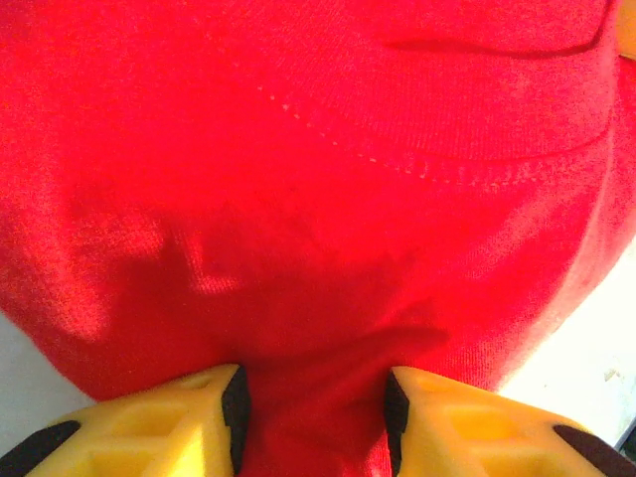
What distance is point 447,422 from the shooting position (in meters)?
0.07

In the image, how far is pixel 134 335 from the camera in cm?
8.1

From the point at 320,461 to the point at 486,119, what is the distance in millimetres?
102

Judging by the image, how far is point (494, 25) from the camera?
11.3cm

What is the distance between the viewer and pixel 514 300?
4.42 inches

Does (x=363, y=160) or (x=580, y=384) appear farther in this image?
(x=580, y=384)

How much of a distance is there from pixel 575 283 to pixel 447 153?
0.231 ft

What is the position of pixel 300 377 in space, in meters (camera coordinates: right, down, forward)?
(-0.003, 0.033, 0.094)

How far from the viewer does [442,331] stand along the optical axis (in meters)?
0.10

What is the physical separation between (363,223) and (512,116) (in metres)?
0.06

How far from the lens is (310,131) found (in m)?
0.09

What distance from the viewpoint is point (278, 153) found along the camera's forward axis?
0.09 m

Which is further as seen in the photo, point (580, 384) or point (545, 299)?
point (580, 384)

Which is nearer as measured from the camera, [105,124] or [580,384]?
[105,124]

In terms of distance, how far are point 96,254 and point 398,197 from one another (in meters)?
0.07

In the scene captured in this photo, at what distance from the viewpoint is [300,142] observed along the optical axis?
0.293 feet

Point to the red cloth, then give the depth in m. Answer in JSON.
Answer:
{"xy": [318, 179], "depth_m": 0.091}

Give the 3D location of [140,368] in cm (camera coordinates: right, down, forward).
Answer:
(-3.6, 2.7, 8.2)
